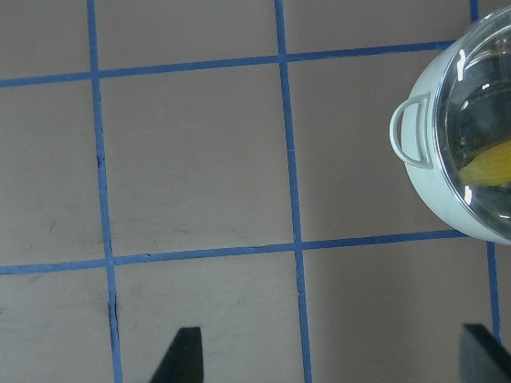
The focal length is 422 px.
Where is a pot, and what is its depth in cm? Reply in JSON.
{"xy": [421, 184], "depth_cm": 46.4}
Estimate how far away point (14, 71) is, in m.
0.537
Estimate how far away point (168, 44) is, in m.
0.534
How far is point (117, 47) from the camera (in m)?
0.535
